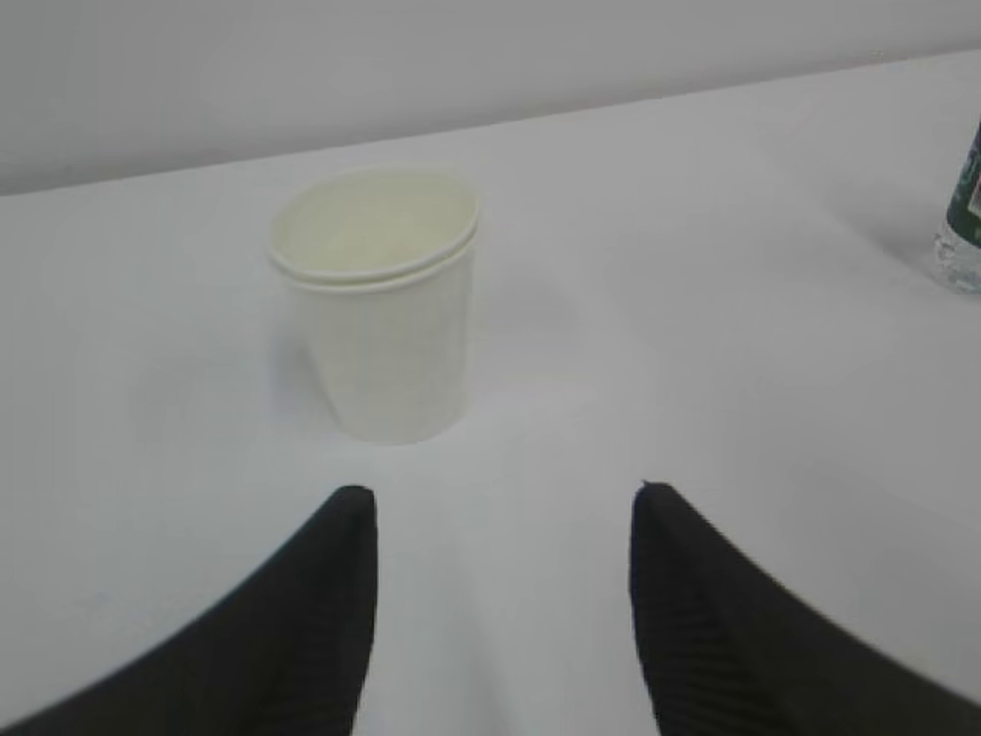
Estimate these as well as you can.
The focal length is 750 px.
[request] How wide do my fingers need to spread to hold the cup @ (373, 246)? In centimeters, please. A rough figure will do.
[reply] Close to 6 centimetres.
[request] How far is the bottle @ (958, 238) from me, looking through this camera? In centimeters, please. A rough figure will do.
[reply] Maybe 34 centimetres.
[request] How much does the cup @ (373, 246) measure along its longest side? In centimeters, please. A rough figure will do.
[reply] 10 centimetres end to end.
